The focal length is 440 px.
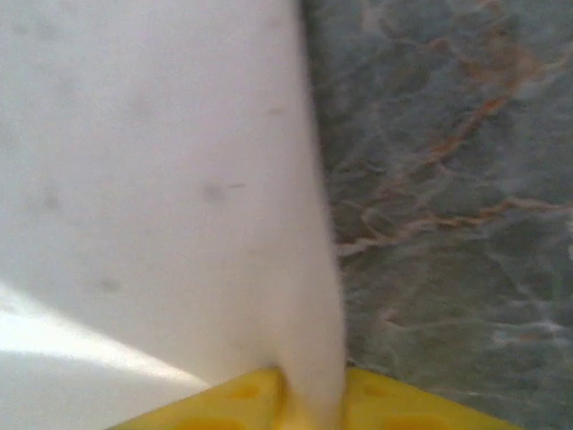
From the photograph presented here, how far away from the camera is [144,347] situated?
9.8 cm

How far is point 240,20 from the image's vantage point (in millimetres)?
76

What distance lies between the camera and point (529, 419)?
82mm

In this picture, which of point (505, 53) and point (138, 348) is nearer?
point (505, 53)

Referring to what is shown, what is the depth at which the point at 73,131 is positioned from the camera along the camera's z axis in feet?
0.302

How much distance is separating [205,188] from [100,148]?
0.024 m

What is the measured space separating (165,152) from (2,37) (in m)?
0.040

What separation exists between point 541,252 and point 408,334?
2.9cm

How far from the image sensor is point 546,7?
0.212 feet

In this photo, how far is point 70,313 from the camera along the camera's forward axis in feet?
0.332

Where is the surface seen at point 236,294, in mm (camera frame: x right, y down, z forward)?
(-10, 16, 90)

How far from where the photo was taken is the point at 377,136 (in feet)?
0.252

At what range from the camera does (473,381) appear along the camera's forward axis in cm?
8.3

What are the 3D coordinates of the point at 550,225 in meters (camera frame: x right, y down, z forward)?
(0.045, 0.002, 0.072)

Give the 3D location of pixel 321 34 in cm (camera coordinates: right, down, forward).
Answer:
(0.6, -3.1, 7.5)

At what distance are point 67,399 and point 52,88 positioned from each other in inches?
2.89

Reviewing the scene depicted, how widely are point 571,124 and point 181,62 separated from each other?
0.068 metres

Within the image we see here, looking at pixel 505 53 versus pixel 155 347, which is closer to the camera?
pixel 505 53

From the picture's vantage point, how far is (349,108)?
3.03 inches

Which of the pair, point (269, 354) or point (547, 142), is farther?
point (269, 354)

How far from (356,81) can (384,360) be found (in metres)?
0.055
